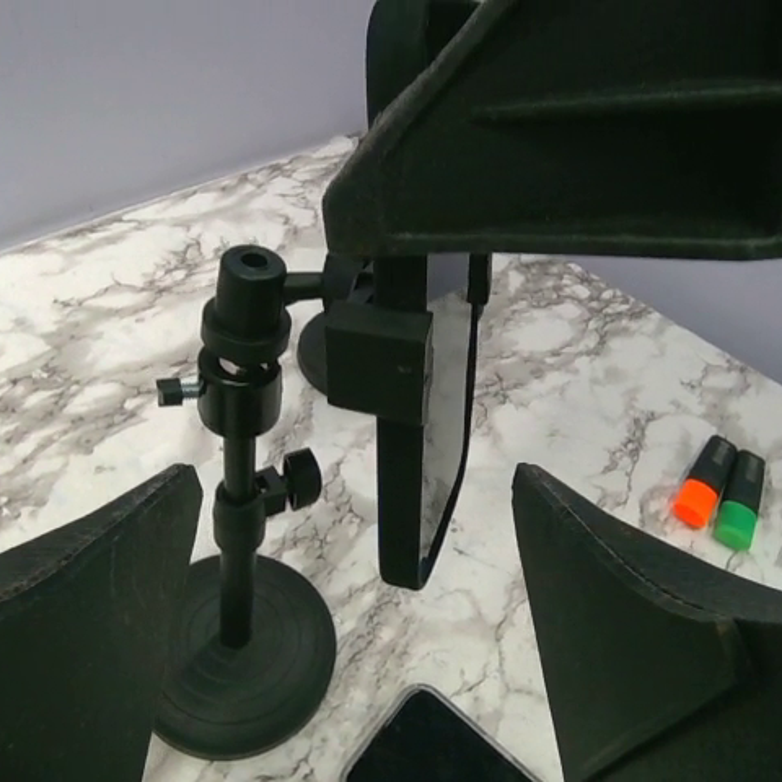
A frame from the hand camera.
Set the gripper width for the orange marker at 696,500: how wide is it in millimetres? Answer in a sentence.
I'd say 29 millimetres.
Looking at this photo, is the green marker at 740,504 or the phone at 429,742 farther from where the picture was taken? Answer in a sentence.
The green marker is the more distant one.
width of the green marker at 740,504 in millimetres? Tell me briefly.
Somewhere near 30 millimetres.
